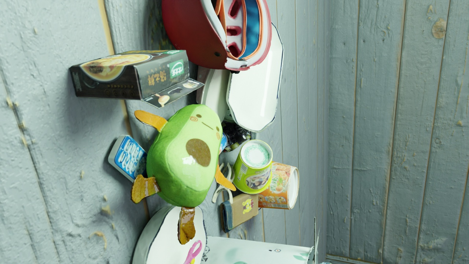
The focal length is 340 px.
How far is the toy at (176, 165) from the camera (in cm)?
55.4
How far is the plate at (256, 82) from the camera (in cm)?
75.2
